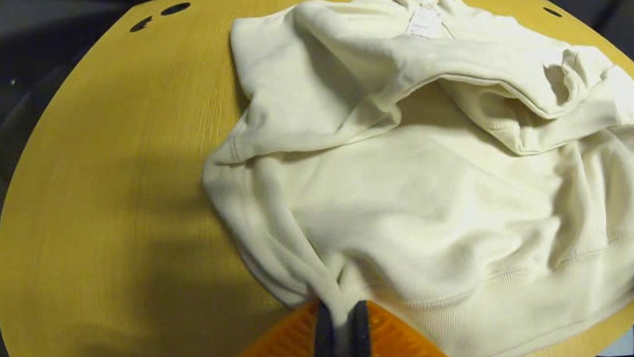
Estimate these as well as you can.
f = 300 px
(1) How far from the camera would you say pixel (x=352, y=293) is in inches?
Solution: 5 inches
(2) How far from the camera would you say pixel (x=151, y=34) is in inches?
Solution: 13 inches
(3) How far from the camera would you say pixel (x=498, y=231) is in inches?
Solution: 6 inches
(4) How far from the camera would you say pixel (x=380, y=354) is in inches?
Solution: 4 inches
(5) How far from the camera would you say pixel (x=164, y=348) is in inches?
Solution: 5 inches
